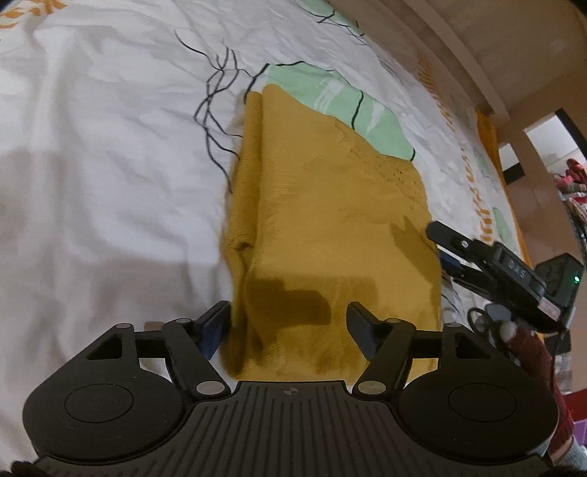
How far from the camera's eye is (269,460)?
1.56 inches

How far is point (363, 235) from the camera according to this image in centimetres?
18.7

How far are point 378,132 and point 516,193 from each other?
102.3 centimetres

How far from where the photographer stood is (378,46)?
562mm

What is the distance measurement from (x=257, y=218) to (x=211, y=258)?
37 millimetres

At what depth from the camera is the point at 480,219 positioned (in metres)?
0.48

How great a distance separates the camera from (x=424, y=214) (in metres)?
0.24

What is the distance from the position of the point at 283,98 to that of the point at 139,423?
0.777 ft

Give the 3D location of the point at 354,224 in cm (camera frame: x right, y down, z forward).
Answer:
(4.5, -1.5, 18.7)

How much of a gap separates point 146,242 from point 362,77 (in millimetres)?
430

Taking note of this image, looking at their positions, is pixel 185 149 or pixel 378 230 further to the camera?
pixel 378 230

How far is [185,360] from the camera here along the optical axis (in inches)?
2.84

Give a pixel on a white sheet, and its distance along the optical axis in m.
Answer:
(109, 146), 0.130 m

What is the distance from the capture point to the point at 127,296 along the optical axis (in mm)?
112

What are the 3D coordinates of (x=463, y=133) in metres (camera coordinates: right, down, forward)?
(0.568, -0.367, 0.703)

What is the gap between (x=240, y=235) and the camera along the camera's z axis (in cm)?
15.6

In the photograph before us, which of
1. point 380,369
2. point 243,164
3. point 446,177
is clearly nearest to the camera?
point 380,369

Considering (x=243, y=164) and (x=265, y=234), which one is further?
(x=243, y=164)
